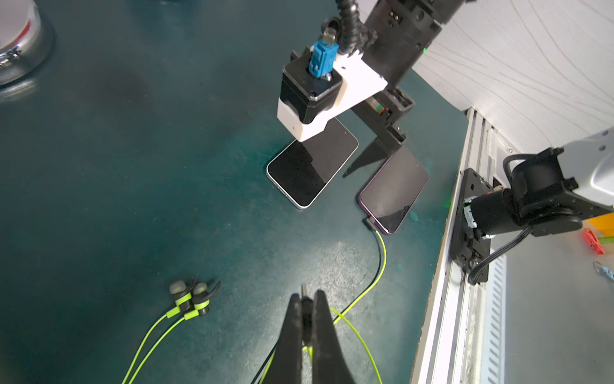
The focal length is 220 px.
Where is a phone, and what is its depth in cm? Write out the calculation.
Position in the image: (389, 195)
Opposite edges: (375, 174), (412, 204)
Size in pixels = √((412 − 375)² + (204 − 174)²) = 48 px
Real size ≈ 7.4 cm
Depth = focal length × real size ÷ size in pixels = 220 × 7.4 ÷ 48 = 33.9 cm
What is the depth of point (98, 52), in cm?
24.4
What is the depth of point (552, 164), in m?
0.280
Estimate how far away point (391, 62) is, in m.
0.186
